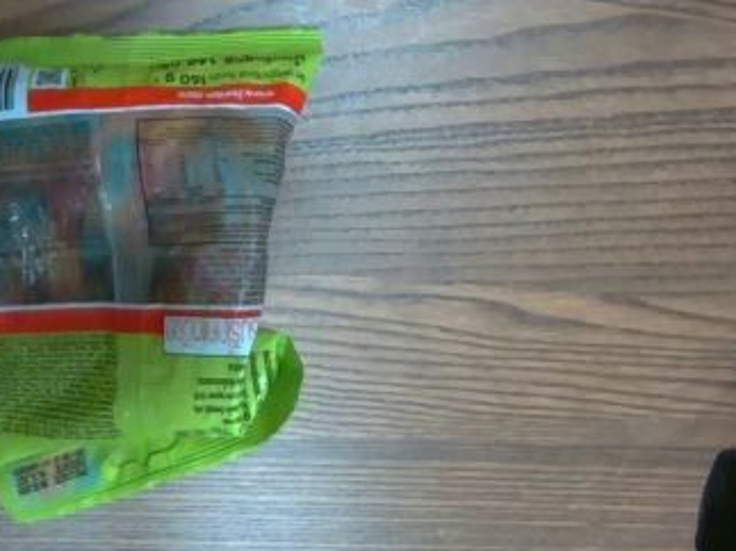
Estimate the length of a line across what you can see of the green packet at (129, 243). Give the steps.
True size ≈ 15.9 cm
Opposite edges: (110, 37), (153, 483)
Apparent size = √((153 - 110)² + (483 - 37)²) = 448 px
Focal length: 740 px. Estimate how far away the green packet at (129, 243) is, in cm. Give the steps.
Depth = focal length × true size / apparent size = 740 × 15.9 / 448 = 26.3 cm
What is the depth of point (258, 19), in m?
0.28
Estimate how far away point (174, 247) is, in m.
0.24
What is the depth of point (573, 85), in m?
0.30
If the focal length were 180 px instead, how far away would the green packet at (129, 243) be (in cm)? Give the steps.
Depth = focal length × true size / apparent size = 180 × 15.9 / 448 = 6.4 cm
